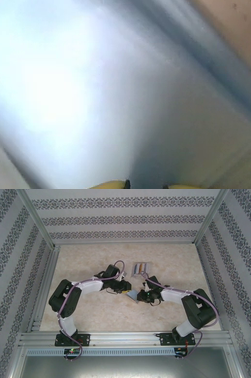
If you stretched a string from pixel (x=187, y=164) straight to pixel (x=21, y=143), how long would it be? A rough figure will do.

2 inches

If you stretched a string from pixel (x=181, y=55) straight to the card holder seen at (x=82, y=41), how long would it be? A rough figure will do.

1 inch

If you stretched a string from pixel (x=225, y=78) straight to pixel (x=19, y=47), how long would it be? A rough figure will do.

2 inches

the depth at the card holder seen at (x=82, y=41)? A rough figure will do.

4 inches

